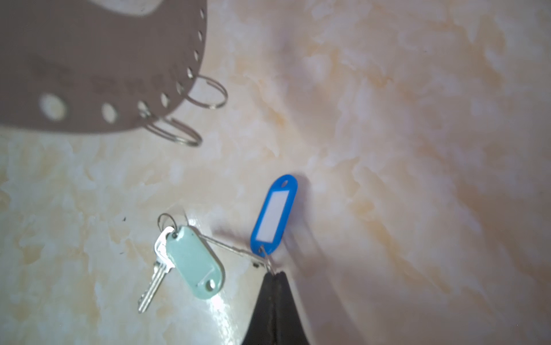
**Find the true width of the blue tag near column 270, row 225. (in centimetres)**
1.8

